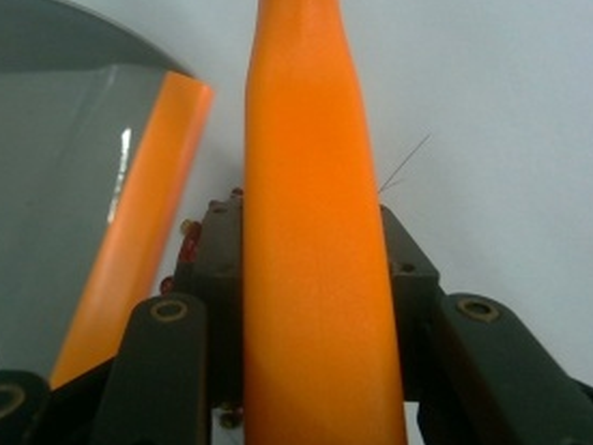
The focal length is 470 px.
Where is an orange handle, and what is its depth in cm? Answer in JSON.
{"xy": [321, 360], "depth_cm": 6.8}
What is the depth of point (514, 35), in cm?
17.5
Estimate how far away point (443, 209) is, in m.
0.15
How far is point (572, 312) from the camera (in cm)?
13.7
